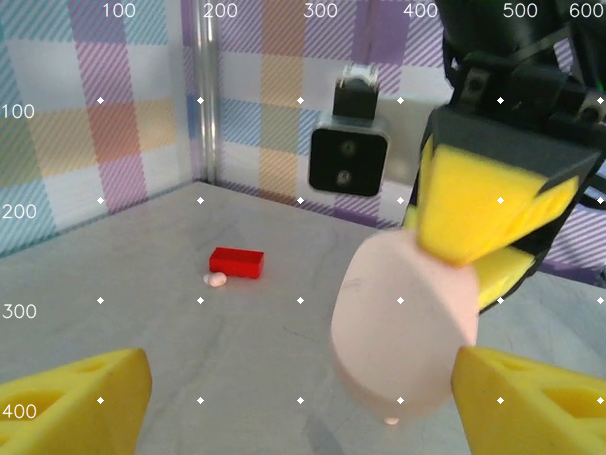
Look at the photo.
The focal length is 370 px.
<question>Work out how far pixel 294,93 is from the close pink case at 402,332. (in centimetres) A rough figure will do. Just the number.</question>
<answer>65</answer>
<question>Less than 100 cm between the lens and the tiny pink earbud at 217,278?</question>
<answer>yes</answer>
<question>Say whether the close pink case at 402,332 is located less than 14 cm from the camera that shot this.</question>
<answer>yes</answer>
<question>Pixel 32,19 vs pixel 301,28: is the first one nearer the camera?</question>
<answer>yes</answer>
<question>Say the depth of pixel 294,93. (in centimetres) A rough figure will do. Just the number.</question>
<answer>69</answer>
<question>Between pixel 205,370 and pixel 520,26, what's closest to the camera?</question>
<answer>pixel 520,26</answer>
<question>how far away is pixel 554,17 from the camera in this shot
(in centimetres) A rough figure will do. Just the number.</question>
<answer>19</answer>
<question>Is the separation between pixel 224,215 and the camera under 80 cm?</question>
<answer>yes</answer>
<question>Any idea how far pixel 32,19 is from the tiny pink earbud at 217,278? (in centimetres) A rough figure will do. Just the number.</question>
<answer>40</answer>
